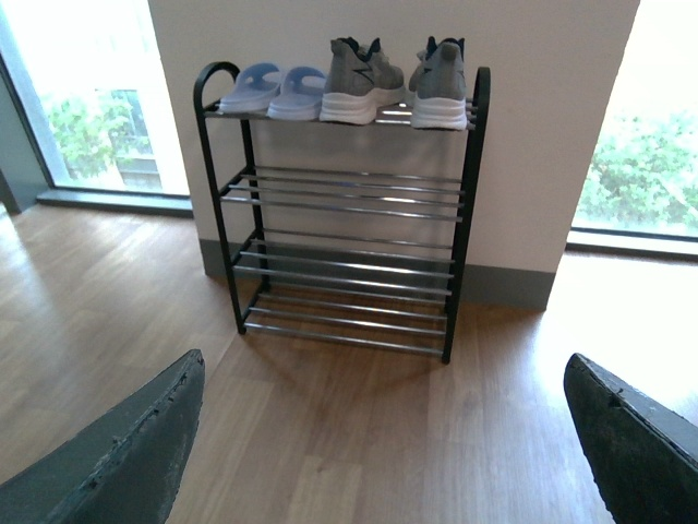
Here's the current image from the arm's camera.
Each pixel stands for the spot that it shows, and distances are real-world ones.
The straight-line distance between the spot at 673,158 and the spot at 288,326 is 1147 mm.
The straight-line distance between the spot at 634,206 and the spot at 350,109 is 1035 mm.
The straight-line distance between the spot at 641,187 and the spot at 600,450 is 1439 mm.
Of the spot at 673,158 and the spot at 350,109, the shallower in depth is the spot at 350,109.
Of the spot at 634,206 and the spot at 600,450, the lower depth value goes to the spot at 600,450.
